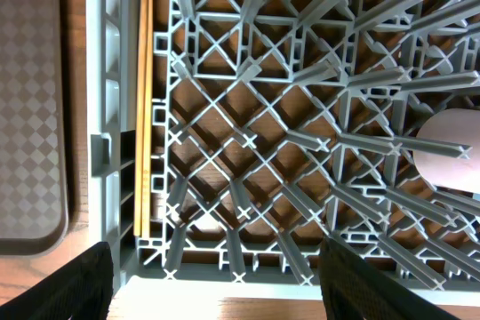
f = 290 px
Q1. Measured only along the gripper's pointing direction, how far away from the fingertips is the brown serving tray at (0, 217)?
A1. about 0.177 meters

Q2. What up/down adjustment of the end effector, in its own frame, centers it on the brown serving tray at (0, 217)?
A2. 0.112 meters down

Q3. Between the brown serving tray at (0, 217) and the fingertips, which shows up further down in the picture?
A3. the fingertips

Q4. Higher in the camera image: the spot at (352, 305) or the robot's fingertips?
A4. the robot's fingertips

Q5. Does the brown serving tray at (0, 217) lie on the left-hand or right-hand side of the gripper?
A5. left

